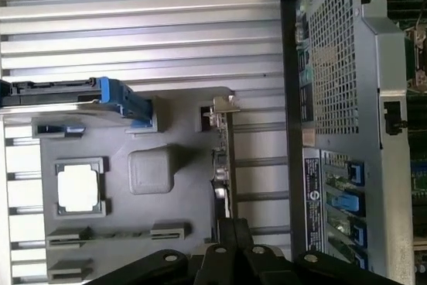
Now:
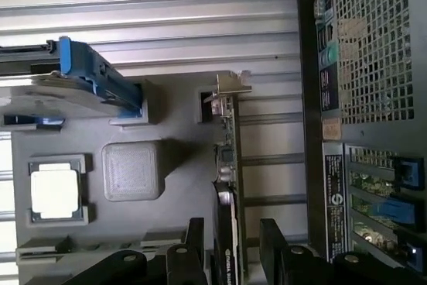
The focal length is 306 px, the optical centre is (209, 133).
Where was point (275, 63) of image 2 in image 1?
[264, 80]
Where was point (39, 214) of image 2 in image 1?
[64, 207]
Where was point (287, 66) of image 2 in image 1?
[274, 83]
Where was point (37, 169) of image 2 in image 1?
[63, 170]
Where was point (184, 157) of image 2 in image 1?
[186, 160]
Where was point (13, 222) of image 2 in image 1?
[41, 215]
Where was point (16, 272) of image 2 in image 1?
[43, 257]
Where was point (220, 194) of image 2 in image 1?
[216, 190]
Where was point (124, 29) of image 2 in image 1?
[136, 50]
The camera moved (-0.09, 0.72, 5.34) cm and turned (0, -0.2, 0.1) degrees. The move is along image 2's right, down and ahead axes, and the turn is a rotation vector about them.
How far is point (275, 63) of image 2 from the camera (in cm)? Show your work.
In image 1: (264, 80)
Lens distortion: small
Without the rotation = (264, 80) rotated by (0, 0.2, -0.1) degrees = (265, 80)
Shift in y = 80 - 63 = 17 px
Pixels from centre = 80 - 133 = -53 px
Depth = (focal length × move down - pixels from centre × move ahead) / shift = (306 × 0.72 - (-53) × 5.34) / 17 = (220.32 - (-283.02)) / 17 = 503.34 / 17 = 29.6 cm
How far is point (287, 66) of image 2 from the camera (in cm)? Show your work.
In image 1: (274, 83)
Lens distortion: small
Without the rotation = (274, 83) rotated by (0, 0.2, -0.1) degrees = (275, 83)
Shift in y = 83 - 66 = 17 px
Pixels from centre = 83 - 133 = -50 px
Depth = (focal length × move down - pixels from centre × move ahead) / shift = (306 × 0.72 - (-50) × 5.34) / 17 = (220.32 - (-267)) / 17 = 487.32 / 17 = 28.7 cm
